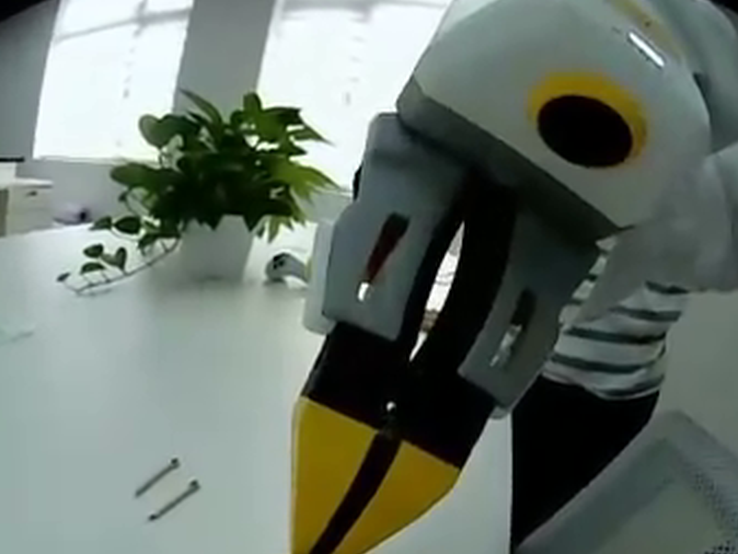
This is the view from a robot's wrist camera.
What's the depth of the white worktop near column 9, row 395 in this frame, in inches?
13.0
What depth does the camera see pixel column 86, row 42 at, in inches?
119.3
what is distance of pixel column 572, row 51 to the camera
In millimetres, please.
80
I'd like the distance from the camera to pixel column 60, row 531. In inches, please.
8.3
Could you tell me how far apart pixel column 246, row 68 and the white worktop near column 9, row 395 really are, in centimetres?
269.3
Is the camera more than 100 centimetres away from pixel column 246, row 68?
Yes
